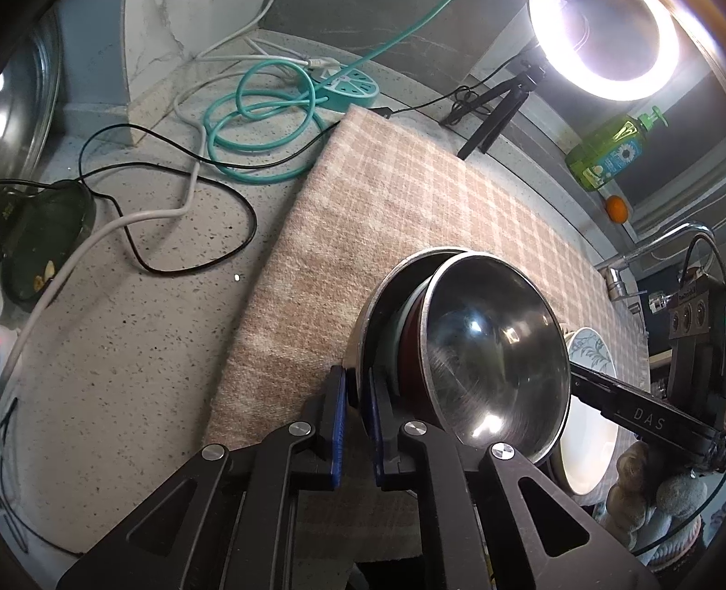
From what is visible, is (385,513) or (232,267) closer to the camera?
(385,513)

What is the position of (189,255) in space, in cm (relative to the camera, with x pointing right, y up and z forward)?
(-13.8, 3.2, 19.3)

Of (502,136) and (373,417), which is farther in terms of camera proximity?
(502,136)

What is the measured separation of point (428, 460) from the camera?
63 millimetres

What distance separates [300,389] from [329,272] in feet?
0.275

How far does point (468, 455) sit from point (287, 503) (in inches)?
1.98

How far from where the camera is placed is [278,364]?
16.5 cm

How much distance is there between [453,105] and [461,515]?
1.597 ft

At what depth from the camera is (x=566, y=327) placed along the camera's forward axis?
0.297 m

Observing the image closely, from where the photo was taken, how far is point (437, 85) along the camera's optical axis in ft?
1.206

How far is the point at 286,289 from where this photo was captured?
0.598ft

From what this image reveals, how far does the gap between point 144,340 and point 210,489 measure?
6.43 inches

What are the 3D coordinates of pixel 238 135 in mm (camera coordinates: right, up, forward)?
(-134, 175, 251)

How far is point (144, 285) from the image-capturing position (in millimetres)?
170

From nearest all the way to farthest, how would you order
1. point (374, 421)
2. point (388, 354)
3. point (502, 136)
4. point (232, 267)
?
point (374, 421) → point (388, 354) → point (232, 267) → point (502, 136)

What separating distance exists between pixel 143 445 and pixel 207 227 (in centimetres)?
17.9

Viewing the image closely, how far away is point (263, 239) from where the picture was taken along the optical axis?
0.729 feet

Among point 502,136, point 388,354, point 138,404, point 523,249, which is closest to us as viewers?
point 388,354

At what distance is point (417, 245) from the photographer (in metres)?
0.239

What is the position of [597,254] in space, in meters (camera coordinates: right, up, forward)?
(0.622, 0.109, 0.553)

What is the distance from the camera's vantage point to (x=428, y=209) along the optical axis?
0.263m

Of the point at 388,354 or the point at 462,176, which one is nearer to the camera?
the point at 388,354

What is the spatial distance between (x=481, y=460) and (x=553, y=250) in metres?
0.405
